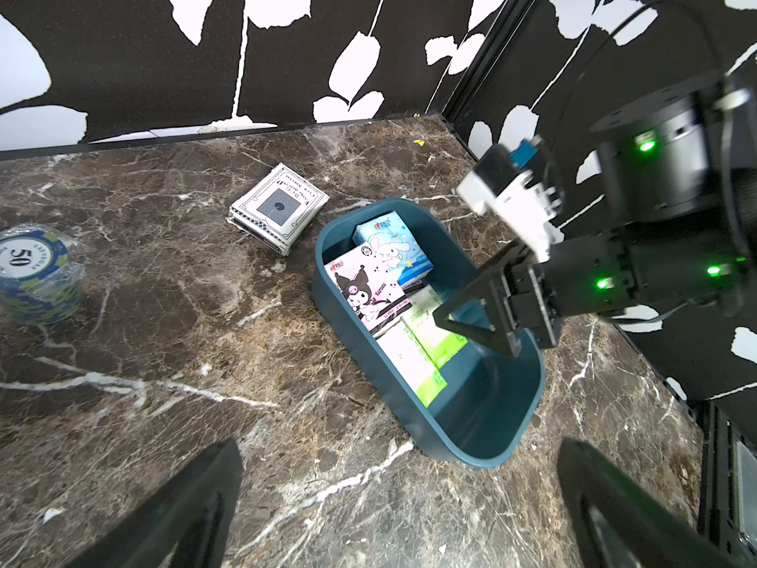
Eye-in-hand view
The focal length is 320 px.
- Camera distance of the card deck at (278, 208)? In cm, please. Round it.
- approx. 33 cm
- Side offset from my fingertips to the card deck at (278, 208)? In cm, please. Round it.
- left 13 cm
